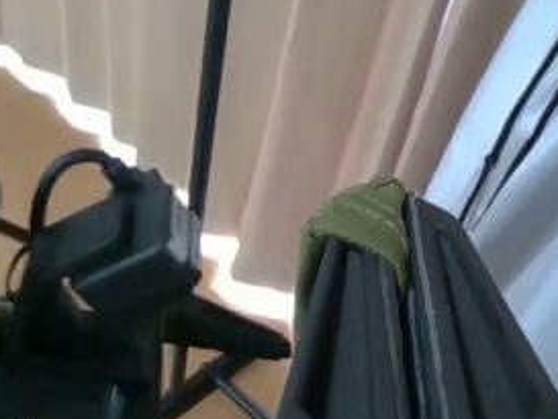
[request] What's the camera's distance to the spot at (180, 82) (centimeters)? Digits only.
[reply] 103.1
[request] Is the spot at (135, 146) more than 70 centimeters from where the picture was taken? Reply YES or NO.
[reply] YES
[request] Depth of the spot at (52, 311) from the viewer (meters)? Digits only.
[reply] 0.290
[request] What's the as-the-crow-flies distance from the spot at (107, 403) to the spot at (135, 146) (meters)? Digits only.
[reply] 0.938
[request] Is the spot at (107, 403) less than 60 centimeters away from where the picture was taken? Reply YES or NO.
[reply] YES
